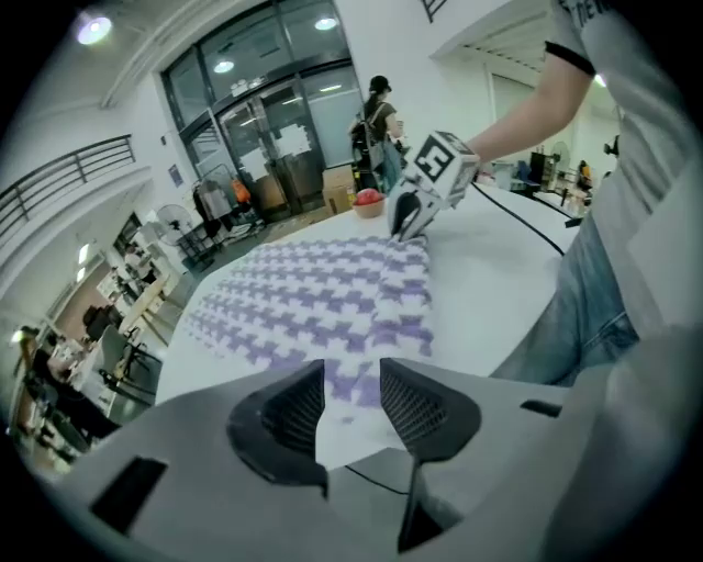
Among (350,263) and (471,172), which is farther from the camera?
(350,263)

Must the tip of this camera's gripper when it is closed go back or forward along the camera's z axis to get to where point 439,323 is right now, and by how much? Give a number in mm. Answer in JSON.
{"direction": "forward", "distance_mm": 96}

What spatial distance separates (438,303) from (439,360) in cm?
8.5

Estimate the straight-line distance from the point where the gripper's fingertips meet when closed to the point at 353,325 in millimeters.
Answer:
121

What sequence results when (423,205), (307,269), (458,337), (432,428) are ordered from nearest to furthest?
(432,428) < (458,337) < (423,205) < (307,269)

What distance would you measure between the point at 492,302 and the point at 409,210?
22.8cm

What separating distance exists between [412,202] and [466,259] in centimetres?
15.2

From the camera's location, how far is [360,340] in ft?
0.683

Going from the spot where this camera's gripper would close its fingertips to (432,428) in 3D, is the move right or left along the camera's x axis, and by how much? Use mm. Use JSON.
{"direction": "right", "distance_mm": 25}

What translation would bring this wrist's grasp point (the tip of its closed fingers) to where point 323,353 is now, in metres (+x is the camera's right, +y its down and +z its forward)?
(-0.052, 0.040, 0.095)

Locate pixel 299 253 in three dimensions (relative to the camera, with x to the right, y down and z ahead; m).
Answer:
(-0.159, -0.077, 0.441)

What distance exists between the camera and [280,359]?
0.697ft

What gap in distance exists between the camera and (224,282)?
0.437m

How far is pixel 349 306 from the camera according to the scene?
25.7 cm

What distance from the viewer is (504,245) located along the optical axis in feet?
0.953

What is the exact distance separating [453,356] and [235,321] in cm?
38.1

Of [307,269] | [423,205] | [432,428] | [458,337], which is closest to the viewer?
[432,428]

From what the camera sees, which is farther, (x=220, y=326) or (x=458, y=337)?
(x=220, y=326)

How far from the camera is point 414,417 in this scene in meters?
0.071

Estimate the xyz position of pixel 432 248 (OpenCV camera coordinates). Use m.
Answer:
(0.152, -0.067, 0.327)

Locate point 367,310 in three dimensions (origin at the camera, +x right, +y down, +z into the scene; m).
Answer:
(0.014, 0.042, 0.244)

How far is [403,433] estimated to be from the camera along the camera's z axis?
82 mm

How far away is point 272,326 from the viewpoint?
0.263 metres

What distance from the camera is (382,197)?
1.739 ft

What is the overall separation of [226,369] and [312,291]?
20.1 centimetres

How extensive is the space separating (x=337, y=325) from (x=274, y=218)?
648.7 cm

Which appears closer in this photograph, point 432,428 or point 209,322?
point 432,428
